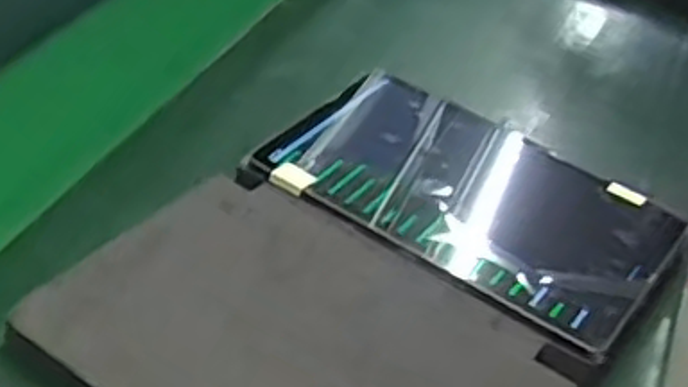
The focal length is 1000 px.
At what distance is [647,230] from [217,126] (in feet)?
1.068

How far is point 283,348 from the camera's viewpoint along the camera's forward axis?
56.0 cm

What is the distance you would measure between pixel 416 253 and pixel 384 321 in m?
0.056

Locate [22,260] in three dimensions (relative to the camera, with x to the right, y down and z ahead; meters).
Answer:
(-0.195, 0.041, 0.591)

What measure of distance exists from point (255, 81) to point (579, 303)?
0.341 metres

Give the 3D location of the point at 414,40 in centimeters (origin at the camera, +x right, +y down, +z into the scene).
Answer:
(6.6, -14.6, 97.0)

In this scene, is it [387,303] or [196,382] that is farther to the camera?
[387,303]

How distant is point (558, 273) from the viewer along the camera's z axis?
636 mm

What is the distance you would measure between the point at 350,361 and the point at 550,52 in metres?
0.542

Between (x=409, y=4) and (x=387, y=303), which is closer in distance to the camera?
(x=387, y=303)

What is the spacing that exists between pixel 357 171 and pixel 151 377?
0.732 feet

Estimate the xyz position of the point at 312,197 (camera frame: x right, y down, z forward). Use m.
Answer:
(-0.021, 0.003, 0.654)

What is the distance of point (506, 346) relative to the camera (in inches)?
23.43

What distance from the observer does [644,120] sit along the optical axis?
3.199 feet

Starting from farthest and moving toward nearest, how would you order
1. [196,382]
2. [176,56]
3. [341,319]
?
[176,56] > [341,319] > [196,382]

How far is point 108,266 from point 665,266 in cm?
36.6

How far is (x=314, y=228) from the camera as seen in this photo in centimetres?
63.5

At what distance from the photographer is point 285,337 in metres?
0.566

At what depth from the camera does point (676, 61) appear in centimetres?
99.9

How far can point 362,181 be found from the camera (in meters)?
0.673

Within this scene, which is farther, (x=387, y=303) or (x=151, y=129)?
(x=151, y=129)

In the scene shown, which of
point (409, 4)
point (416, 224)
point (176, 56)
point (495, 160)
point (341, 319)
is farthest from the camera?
point (409, 4)

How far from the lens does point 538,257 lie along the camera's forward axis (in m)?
0.642
